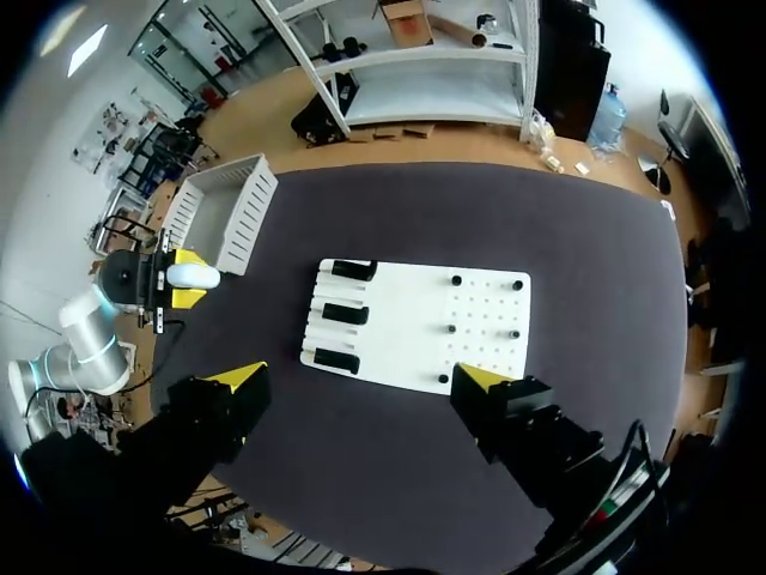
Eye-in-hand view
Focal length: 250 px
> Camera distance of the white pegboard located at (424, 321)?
30.6 cm
